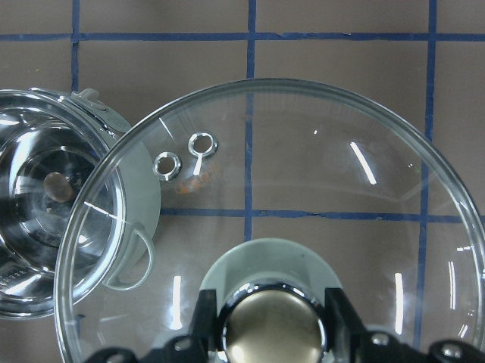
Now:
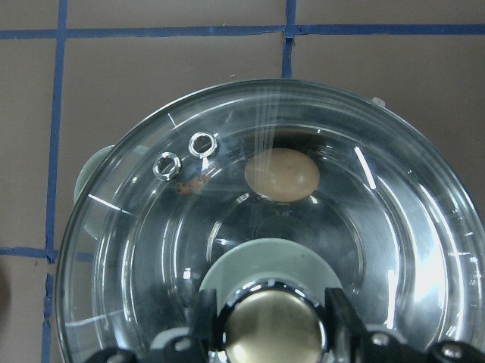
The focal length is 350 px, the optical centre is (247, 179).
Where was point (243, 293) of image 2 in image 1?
moved
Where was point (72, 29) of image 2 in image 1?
out of view
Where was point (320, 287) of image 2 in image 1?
moved
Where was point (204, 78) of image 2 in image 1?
[18, 72]
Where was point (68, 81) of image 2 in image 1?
out of view
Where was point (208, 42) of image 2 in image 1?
[19, 46]
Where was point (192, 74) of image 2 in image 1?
[9, 70]
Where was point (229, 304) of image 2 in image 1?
moved
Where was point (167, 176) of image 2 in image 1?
moved
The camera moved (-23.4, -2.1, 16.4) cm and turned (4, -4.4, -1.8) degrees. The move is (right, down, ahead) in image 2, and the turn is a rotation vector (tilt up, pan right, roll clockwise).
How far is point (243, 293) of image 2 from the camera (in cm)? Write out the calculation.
Same point in image 1: it moved, so can't triangulate
Depth by eye ≈ 14.2 cm
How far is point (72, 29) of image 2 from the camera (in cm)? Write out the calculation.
Same point in image 1: out of view, so can't triangulate
Depth by eye ≈ 37.5 cm
